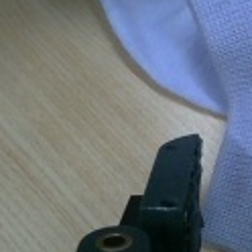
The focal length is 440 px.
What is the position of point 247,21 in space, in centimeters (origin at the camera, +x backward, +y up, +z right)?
(-10.4, 2.5, 2.9)

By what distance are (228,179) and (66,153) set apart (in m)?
0.05

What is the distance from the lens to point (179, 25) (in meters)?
0.13

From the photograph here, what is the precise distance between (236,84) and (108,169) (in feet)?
0.14

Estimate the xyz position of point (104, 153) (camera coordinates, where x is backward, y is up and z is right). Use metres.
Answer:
(-0.126, -0.008, -0.005)

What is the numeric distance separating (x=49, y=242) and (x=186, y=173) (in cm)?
5.5

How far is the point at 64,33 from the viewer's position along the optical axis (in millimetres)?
146

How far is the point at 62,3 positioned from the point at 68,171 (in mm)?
58

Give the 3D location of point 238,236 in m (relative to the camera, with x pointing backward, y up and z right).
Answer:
(-0.106, -0.028, 0.028)

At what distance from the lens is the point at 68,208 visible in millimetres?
122

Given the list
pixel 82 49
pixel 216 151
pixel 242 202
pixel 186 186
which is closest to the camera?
pixel 186 186

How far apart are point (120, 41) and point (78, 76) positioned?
0.02 metres

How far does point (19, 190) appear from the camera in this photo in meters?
0.13

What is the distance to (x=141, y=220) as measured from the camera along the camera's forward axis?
0.235ft

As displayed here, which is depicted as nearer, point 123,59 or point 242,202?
point 242,202

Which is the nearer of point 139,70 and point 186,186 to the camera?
point 186,186

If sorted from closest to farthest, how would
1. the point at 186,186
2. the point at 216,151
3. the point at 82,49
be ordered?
the point at 186,186
the point at 216,151
the point at 82,49

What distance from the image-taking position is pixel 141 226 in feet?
0.23

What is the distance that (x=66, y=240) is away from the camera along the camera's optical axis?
0.12m

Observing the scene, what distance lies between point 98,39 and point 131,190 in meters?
0.05

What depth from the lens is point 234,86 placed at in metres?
0.11

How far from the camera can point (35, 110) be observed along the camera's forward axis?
0.14 meters

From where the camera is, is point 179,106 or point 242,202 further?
point 179,106
